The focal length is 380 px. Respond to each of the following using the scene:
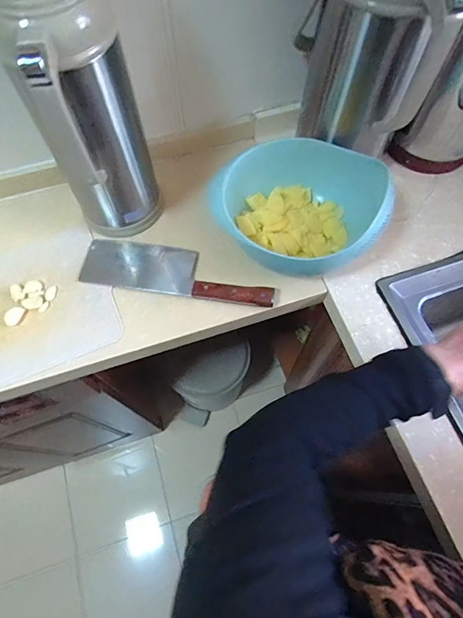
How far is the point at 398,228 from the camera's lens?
623 mm

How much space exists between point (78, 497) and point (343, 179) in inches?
51.64

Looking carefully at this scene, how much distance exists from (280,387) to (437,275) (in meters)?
0.818

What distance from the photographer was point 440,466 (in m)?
0.471

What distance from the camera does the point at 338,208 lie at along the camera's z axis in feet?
1.945

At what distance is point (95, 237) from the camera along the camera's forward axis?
62.1cm

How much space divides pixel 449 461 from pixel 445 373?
0.182 m

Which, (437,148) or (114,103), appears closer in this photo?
(114,103)

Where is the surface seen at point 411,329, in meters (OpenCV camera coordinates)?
(0.260, 0.030, 0.546)

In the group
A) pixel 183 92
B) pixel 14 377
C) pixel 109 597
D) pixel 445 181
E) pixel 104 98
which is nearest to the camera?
pixel 104 98

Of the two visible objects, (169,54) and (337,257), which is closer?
(337,257)

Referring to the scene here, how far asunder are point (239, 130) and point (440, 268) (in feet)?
1.392

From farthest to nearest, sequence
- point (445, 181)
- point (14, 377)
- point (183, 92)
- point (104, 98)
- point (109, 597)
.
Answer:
1. point (109, 597)
2. point (445, 181)
3. point (183, 92)
4. point (14, 377)
5. point (104, 98)

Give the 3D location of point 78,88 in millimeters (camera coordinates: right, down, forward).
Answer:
(-170, -244, 419)

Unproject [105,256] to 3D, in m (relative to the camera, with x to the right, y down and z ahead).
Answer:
(-0.203, -0.084, 0.605)

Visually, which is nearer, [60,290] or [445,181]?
[60,290]

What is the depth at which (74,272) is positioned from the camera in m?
0.589

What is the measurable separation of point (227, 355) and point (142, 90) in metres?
0.706

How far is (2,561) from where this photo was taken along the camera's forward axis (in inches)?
47.53

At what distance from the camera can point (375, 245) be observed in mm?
605

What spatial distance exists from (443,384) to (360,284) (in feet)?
0.805

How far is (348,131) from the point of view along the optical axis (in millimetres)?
573

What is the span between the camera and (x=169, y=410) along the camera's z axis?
4.374ft
